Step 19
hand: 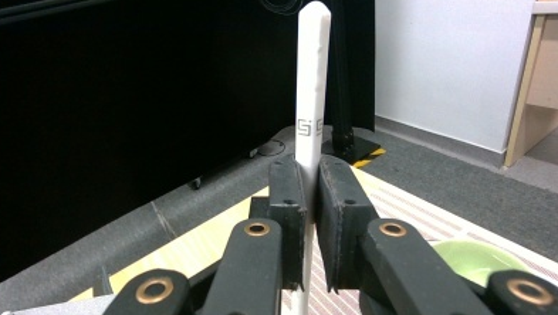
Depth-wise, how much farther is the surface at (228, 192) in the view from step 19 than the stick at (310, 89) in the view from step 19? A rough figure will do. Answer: With the stick at (310, 89) in the view from step 19 set to zero depth, the surface at (228, 192) in the view from step 19 sits at 1.6 m.
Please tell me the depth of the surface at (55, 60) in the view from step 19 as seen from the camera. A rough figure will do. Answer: Along the camera's viewing axis, the surface at (55, 60) in the view from step 19 is 1.1 m out.
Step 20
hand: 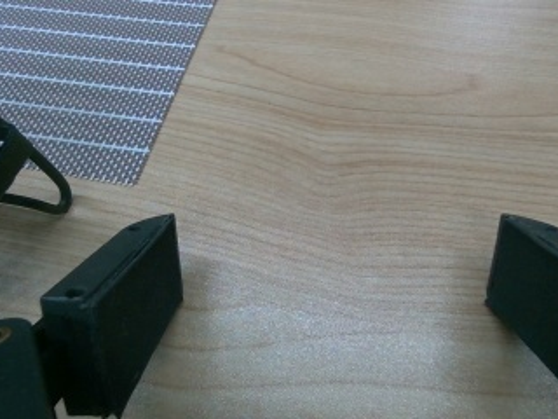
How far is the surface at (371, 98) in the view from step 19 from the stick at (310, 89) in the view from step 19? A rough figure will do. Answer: Measured in 3D, the distance from the surface at (371, 98) in the view from step 19 to the stick at (310, 89) in the view from step 19 is 1.6 m.
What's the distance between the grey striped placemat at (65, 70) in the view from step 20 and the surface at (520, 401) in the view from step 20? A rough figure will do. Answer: As the crow flies, the grey striped placemat at (65, 70) in the view from step 20 to the surface at (520, 401) in the view from step 20 is 0.2 m.
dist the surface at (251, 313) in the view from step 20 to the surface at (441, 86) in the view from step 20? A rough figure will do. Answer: The actual distance between the surface at (251, 313) in the view from step 20 and the surface at (441, 86) in the view from step 20 is close to 0.1 m.
